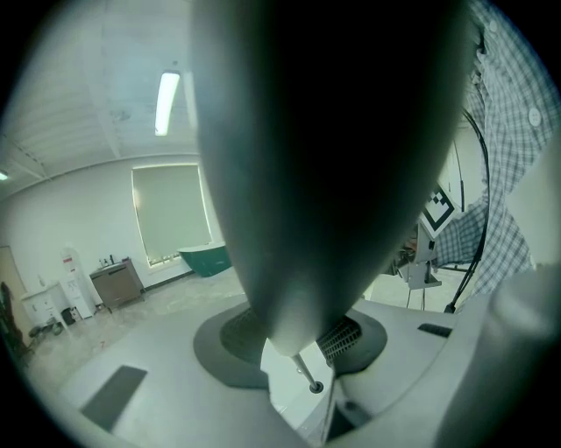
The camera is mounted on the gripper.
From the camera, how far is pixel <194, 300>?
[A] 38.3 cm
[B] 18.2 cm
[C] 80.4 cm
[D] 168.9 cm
D
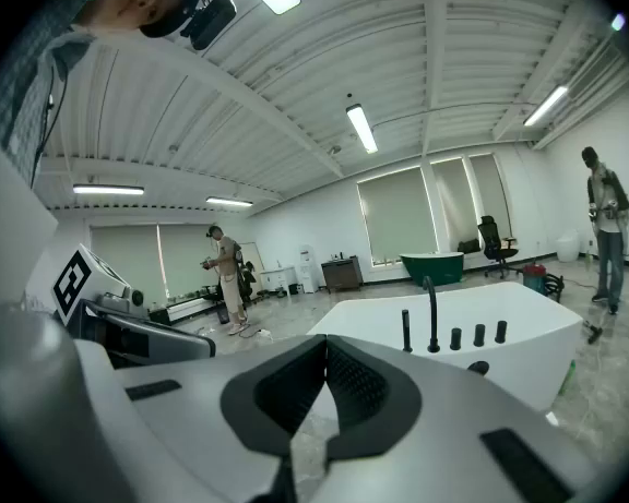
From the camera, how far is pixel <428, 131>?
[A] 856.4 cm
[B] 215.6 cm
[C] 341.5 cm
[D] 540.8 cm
B
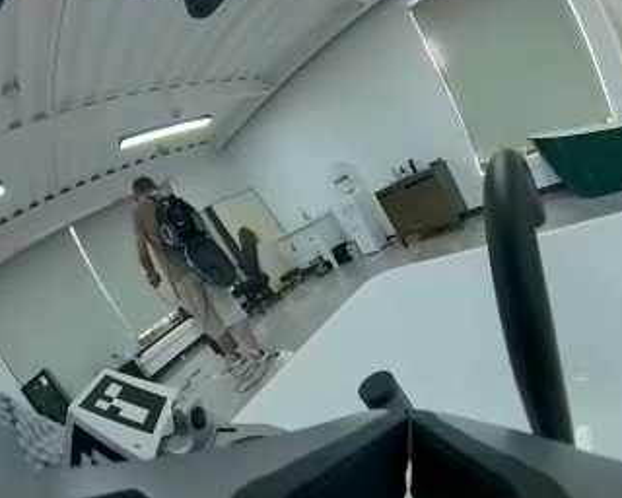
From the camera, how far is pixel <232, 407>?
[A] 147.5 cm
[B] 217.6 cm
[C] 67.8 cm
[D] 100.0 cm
B
